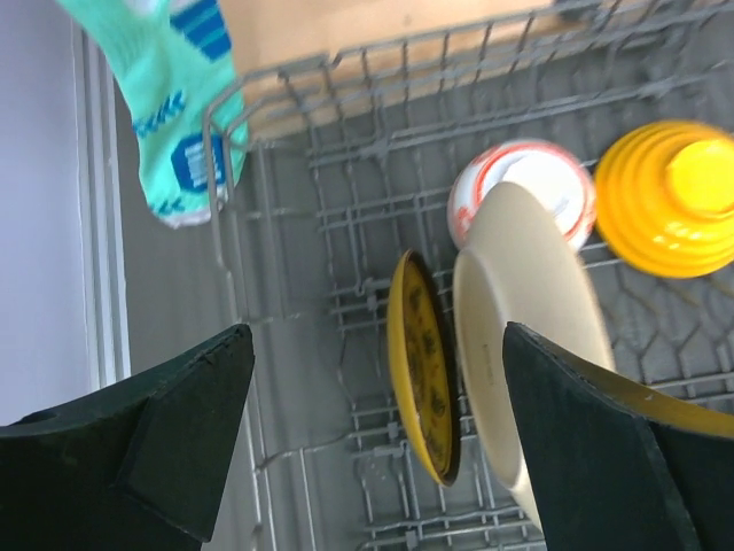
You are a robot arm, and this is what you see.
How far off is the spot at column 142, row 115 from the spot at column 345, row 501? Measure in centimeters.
About 32 cm, straight-line.
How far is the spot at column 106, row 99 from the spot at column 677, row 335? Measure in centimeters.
Looks like 56 cm.
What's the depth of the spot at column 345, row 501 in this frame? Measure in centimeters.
Depth: 36 cm.
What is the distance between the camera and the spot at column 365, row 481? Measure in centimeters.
36 cm or so.
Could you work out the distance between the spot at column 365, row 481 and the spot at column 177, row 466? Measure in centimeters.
Close to 29 cm.
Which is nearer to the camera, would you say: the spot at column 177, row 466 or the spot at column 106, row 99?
The spot at column 177, row 466 is nearer.
